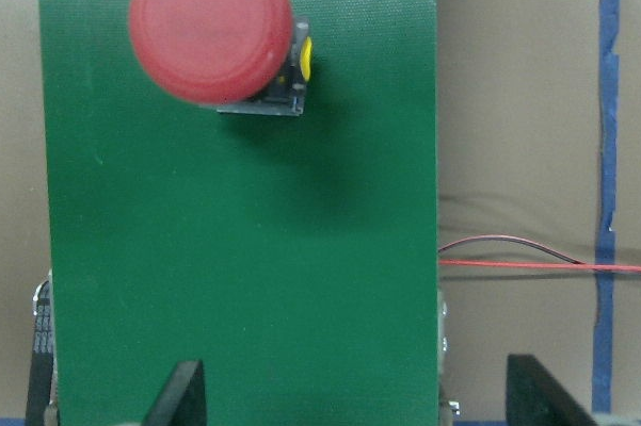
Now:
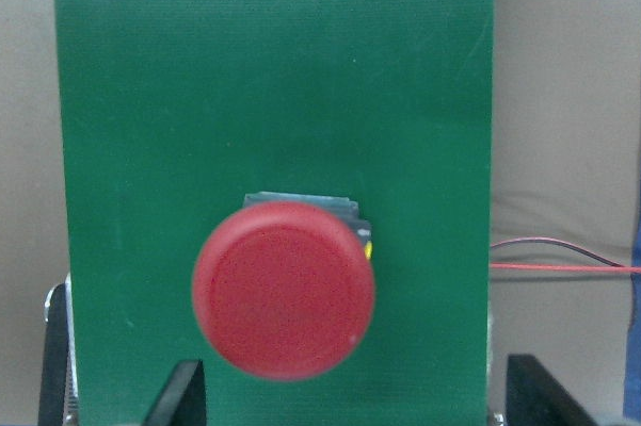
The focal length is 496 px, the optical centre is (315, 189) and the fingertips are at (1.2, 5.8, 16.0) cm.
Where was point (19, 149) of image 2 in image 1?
[15, 156]
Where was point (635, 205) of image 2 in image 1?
[596, 205]
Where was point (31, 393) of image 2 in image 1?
[22, 386]
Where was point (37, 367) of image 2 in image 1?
[27, 361]
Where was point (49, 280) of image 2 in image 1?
[40, 278]
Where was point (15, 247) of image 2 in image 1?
[10, 248]
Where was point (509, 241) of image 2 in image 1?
[471, 238]
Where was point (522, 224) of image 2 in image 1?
[484, 223]
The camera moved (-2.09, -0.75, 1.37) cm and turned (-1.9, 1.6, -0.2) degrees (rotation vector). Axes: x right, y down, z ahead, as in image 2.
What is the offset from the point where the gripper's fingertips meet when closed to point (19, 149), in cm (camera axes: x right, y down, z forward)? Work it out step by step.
Match in image 1: (15, 156)
Lens distortion: small
Without the rotation = (15, 156) rotated by (1.9, -1.6, 0.2) degrees = (-5, 138)
Disparity in x = -5 - 19 = -24 px
Pixels from centre = -5 - 315 = -320 px
Depth = (focal length × move right - pixels from centre × move ahead) / disparity = (496 × (-2.09) - (-320) × 1.37) / (-24) = (-1036.64 - (-438.4)) / (-24) = -598.24 / (-24) = 24.9 cm
Right of the camera = (x - centre x) × depth / focal length = (19 - 315) × 24.9 / 496 = -14.9 cm
Down from the camera = (y - centre y) × depth / focal length = (149 - 189) × 24.9 / 496 = -2.0 cm
From the fingertips = (right, down, depth) - fingertips = (-14.9, -2.0, 24.9) - (1.2, 5.8, 16.0) = (-16.1, -7.8, 8.9) cm
Would the fingertips close on that exact spot? no
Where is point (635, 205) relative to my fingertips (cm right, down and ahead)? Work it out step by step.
Match in image 1: (596, 205)
Lens distortion: small
Without the rotation = (596, 205) rotated by (1.9, -1.6, 0.2) degrees = (578, 189)
Disparity in x = 578 - 635 = -57 px
Pixels from centre = 578 - 315 = 263 px
Depth = (focal length × move right - pixels from centre × move ahead) / disparity = (496 × (-2.09) - 263 × 1.37) / (-57) = (-1036.64 - 360.31) / (-57) = -1396.95 / (-57) = 24.5 cm
Right of the camera = (x - centre x) × depth / focal length = (635 - 315) × 24.5 / 496 = 15.8 cm
Down from the camera = (y - centre y) × depth / focal length = (205 - 189) × 24.5 / 496 = 0.8 cm
From the fingertips = (right, down, depth) - fingertips = (15.8, 0.8, 24.5) - (1.2, 5.8, 16.0) = (14.6, -5.0, 8.5) cm
Would the fingertips close on that exact spot? no
